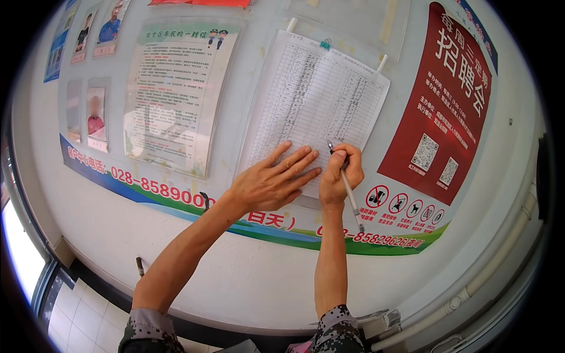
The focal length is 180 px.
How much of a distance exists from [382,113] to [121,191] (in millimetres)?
642

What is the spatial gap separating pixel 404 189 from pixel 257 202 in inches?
13.86

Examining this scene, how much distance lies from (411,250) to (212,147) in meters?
0.736

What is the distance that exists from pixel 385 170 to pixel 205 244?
0.379 m

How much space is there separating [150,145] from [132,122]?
0.066m

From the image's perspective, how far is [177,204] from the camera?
37.3 cm

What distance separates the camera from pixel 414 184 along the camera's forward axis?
356 mm

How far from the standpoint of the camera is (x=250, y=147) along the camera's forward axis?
1.006ft

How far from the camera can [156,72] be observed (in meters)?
0.225

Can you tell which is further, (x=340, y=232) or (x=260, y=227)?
(x=260, y=227)

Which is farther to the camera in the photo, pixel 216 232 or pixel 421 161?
pixel 421 161

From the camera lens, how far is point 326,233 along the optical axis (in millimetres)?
322

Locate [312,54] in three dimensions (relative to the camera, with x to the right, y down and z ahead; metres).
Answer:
(0.056, -0.191, 0.227)

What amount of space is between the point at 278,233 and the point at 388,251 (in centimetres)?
38.2

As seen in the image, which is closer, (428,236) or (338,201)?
(338,201)

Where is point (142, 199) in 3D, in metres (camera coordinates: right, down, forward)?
(-0.344, 0.054, 0.371)

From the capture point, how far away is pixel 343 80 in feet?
0.803

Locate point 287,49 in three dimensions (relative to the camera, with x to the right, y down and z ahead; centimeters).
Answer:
(1.7, -19.8, 22.4)

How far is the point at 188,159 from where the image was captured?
314mm

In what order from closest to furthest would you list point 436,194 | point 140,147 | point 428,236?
point 140,147, point 436,194, point 428,236

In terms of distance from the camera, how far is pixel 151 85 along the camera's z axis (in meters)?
0.236

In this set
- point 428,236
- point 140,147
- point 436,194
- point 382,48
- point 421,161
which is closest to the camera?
point 382,48

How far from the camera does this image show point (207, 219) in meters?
0.272
